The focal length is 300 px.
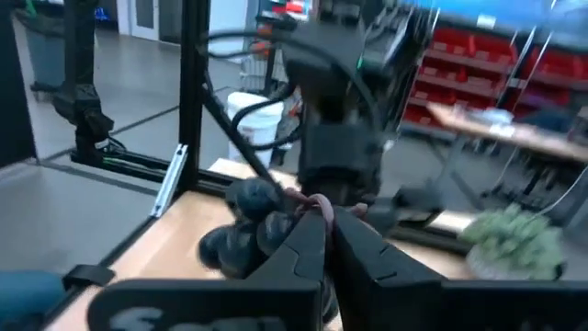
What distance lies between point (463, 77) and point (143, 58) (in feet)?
15.424

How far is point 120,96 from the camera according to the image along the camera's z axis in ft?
11.142

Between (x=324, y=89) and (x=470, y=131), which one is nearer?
(x=324, y=89)

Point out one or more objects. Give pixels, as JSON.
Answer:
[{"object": "reddish stem", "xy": [313, 204]}]

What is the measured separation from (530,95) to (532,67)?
31.9cm

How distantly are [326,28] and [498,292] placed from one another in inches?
9.38

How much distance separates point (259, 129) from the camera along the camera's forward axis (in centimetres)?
226.6

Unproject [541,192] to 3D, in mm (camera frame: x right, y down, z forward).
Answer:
(2367, 245, 2823)

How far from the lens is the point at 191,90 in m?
0.552

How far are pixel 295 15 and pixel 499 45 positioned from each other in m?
2.432

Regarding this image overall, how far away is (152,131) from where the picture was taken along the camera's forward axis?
2.890m

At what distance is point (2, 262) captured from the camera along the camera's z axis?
1336 mm

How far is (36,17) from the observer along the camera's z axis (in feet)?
9.162

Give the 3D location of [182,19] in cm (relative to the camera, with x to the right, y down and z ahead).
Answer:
(-19.5, -25.5, 51.0)

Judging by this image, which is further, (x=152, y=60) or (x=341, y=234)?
(x=152, y=60)

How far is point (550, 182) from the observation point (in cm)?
279.2

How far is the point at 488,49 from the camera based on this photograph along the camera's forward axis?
3.407m

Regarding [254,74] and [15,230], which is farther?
[254,74]
